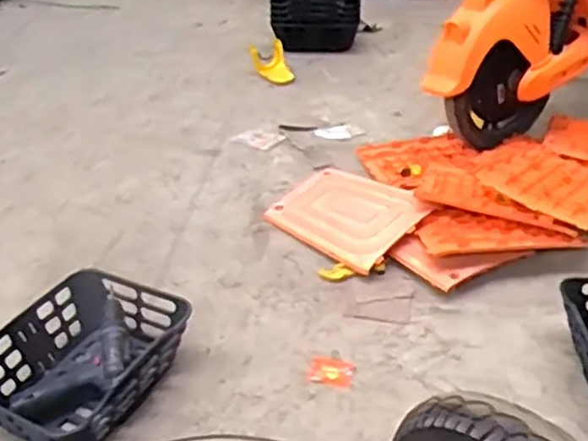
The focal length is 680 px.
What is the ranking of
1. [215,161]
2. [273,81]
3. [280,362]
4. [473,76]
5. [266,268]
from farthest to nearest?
1. [273,81]
2. [215,161]
3. [473,76]
4. [266,268]
5. [280,362]

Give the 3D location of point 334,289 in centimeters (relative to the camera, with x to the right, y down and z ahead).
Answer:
(8.2, 13.7, 135.8)

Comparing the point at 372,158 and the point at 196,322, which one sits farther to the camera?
the point at 372,158

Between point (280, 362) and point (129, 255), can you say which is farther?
point (129, 255)

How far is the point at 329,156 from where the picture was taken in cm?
179.4

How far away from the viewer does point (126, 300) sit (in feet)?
4.00

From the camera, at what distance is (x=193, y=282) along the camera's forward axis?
1.38m

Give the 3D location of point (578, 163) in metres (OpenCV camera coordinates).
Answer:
(0.693, -0.140, 1.652)

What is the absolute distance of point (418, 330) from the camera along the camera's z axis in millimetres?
1249

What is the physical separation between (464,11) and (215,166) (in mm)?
731

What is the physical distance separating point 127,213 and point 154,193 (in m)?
0.09

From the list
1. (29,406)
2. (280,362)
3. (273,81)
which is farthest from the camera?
(273,81)

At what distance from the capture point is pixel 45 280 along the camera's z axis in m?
1.40

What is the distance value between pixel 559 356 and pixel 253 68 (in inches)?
57.11

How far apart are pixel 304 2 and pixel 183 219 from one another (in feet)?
3.63

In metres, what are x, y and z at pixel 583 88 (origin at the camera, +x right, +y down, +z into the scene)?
(0.911, -0.417, 2.131)

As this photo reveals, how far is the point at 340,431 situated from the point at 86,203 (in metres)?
0.93

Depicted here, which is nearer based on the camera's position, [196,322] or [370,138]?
[196,322]

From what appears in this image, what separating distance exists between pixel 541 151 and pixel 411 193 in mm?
391

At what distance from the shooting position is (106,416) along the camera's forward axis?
102.5 cm

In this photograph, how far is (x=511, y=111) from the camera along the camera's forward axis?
5.786 feet

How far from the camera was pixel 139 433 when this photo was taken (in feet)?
3.52

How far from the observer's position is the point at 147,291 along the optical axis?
123.6 cm
